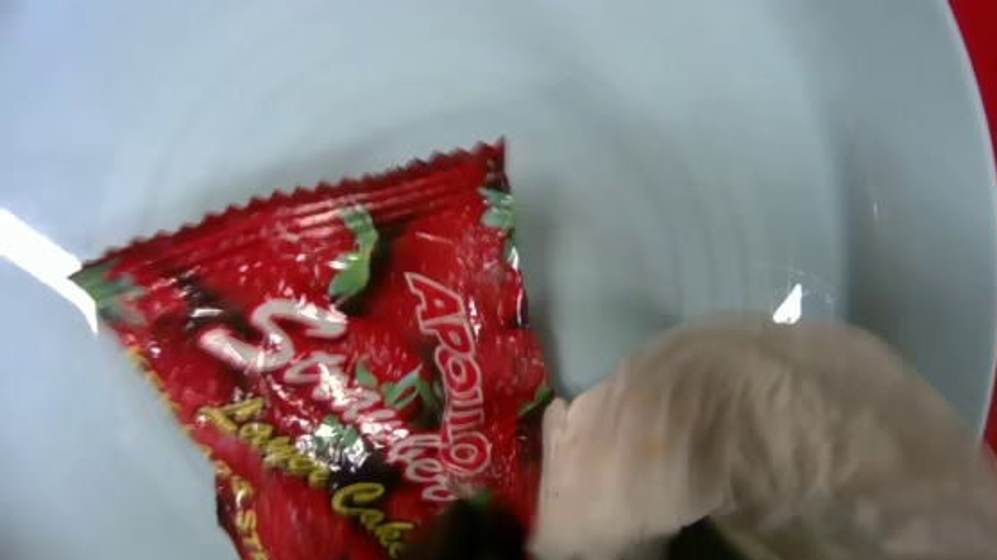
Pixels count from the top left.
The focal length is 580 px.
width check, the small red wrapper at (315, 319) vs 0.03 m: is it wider Yep
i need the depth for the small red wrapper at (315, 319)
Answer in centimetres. 8.1 cm
